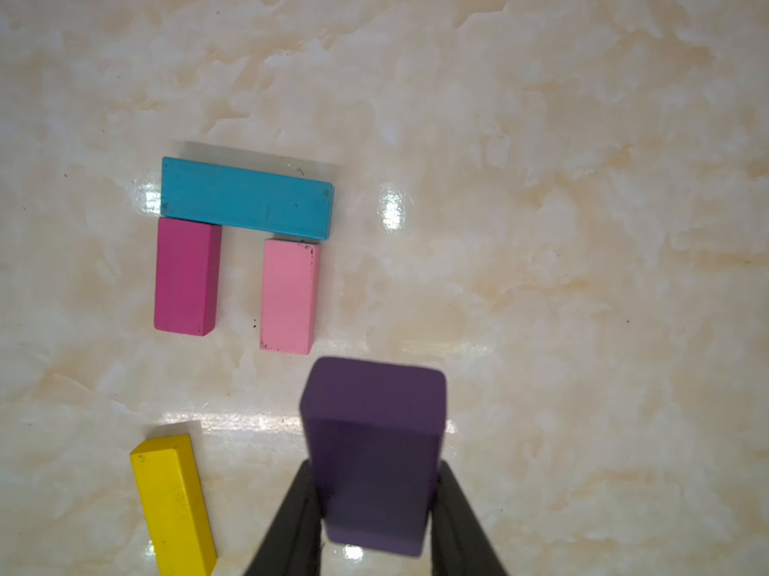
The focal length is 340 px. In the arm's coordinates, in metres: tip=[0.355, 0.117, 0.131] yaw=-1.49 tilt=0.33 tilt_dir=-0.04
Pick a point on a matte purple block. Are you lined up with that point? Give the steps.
Matte purple block: pixel (392, 479)
Spot straight below the gripper: (386, 487)
Gap right in the image ~ 0.000 m
Gap up in the image ~ 0.017 m
Image right, in the arm's axes = (cos(yaw), sin(yaw)) = (cos(-1.49), sin(-1.49)) = (0.081, -0.997)
Image up, in the arm's axes = (-sin(yaw), cos(yaw)) = (0.997, 0.081)
Move = gap right * image right + gap up * image up = 0.000 * (0.081, -0.997) + 0.017 * (0.997, 0.081) = (0.017, 0.001) m
Target = tip + move = (0.355, 0.117) + (0.017, 0.001) = (0.372, 0.118) m
Length of the move = sqrt(0.017**2 + 0.001**2) = 0.017 m
Lined up (within 0.02 m)? 0.017 < 0.02, so yes
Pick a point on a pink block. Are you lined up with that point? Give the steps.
Pink block: pixel (189, 241)
Spot straight below the gripper: (386, 487)
Gap right in the image ~ -0.103 m
Gap up in the image ~ 0.065 m
Image right, in the arm's axes = (cos(yaw), sin(yaw)) = (cos(-1.49), sin(-1.49)) = (0.081, -0.997)
Image up, in the arm's axes = (-sin(yaw), cos(yaw)) = (0.997, 0.081)
Move = gap right * image right + gap up * image up = -0.103 * (0.081, -0.997) + 0.065 * (0.997, 0.081) = (0.056, 0.108) m
Target = tip + move = (0.355, 0.117) + (0.056, 0.108) = (0.411, 0.225) m
Length of the move = sqrt(0.056**2 + 0.108**2) = 0.122 m
Lined up (within 0.02 m)? 0.122 >= 0.02, so no
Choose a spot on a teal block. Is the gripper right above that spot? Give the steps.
Teal block: pixel (206, 193)
Spot straight below the gripper: (386, 487)
Gap right in the image ~ -0.092 m
Gap up in the image ~ 0.089 m
Image right, in the arm's axes = (cos(yaw), sin(yaw)) = (cos(-1.49), sin(-1.49)) = (0.081, -0.997)
Image up, in the arm's axes = (-sin(yaw), cos(yaw)) = (0.997, 0.081)
Move = gap right * image right + gap up * image up = -0.092 * (0.081, -0.997) + 0.089 * (0.997, 0.081) = (0.081, 0.099) m
Target = tip + move = (0.355, 0.117) + (0.081, 0.099) = (0.436, 0.216) m
Length of the move = sqrt(0.081**2 + 0.099**2) = 0.128 m
Lined up (within 0.02 m)? 0.128 >= 0.02, so no
